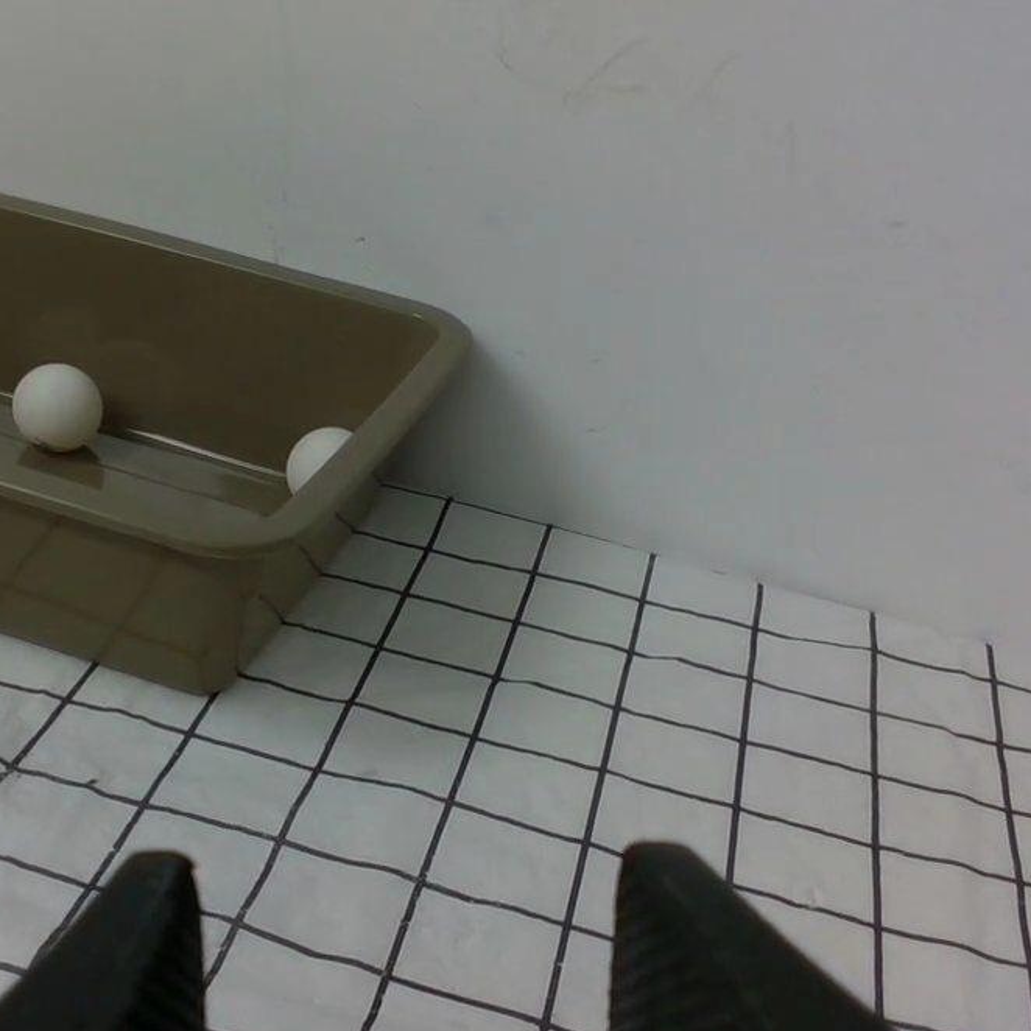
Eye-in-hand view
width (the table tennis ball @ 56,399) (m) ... 0.040
